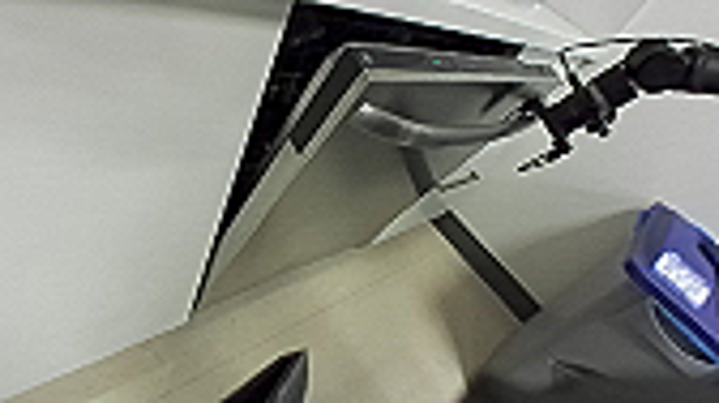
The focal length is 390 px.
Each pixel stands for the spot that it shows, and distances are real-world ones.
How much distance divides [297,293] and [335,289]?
133 mm

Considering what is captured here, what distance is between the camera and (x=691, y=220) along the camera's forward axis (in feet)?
3.595

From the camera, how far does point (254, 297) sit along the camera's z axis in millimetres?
1092

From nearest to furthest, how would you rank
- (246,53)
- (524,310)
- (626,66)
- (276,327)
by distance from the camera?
(246,53) → (626,66) → (276,327) → (524,310)

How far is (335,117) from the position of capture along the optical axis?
1.450 feet

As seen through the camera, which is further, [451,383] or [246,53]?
[451,383]

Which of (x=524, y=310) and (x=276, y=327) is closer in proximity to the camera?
(x=276, y=327)

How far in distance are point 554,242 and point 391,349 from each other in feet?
2.252

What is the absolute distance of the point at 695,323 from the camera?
28.36 inches

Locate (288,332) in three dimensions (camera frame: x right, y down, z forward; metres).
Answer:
(-0.194, 0.358, 1.070)

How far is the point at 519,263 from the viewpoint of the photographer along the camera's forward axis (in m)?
1.467

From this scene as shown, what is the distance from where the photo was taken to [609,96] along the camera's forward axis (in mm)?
634

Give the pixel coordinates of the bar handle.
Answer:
[430, 135]

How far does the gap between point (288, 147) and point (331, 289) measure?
0.780 metres

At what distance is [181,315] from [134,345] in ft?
0.514

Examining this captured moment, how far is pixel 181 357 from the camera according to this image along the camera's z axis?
2.986 feet

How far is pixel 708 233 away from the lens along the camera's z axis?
1070mm

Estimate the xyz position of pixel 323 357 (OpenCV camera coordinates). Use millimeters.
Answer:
(-99, 427, 1065)
